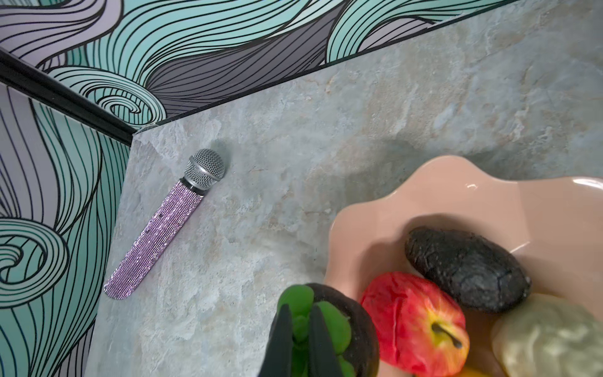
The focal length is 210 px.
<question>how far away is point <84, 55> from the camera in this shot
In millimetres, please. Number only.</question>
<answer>325</answer>
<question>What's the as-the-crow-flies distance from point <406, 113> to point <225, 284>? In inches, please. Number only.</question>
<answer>12.3</answer>
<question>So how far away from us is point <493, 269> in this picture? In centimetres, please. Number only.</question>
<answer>14.7</answer>
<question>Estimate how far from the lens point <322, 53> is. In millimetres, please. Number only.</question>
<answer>339</answer>
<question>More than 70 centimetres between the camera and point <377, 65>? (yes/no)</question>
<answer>No</answer>
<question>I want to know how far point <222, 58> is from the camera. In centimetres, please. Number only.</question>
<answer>34.2</answer>
